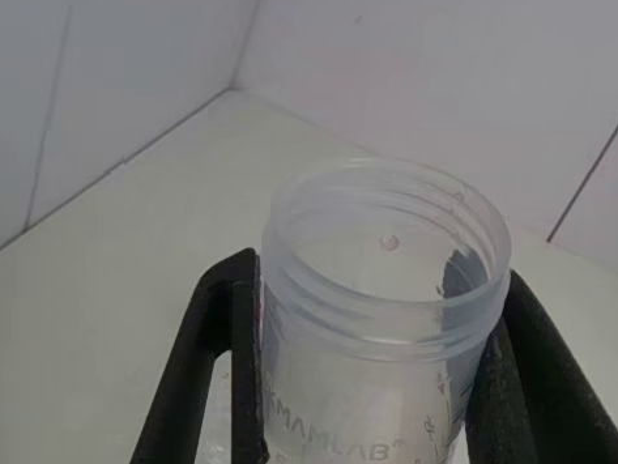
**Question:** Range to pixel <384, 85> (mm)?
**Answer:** The camera is 907 millimeters from pixel <384, 85>.

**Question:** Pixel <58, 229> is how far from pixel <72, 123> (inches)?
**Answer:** They're about 3.2 inches apart.

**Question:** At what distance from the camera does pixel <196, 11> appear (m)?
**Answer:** It's about 0.742 meters away.

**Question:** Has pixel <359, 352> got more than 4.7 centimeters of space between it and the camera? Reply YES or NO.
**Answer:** YES

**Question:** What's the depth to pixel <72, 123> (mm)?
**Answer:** Depth: 603 millimeters.

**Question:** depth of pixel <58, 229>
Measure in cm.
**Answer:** It's roughly 62.6 centimeters from the lens.

